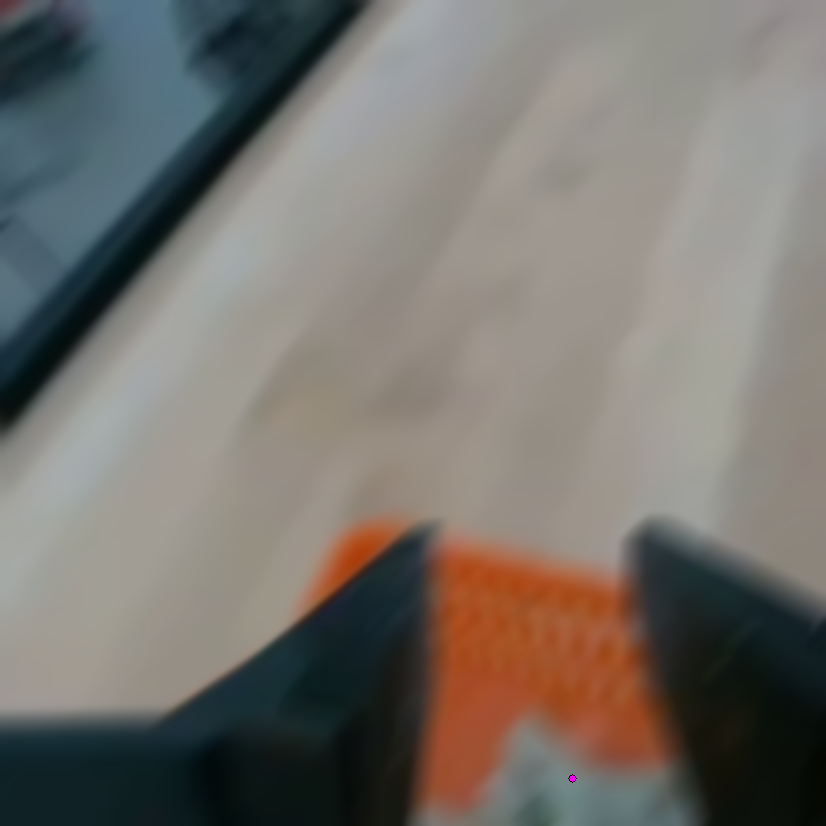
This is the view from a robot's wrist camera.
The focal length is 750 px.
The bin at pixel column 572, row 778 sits 99 mm from the gripper's fingertips.
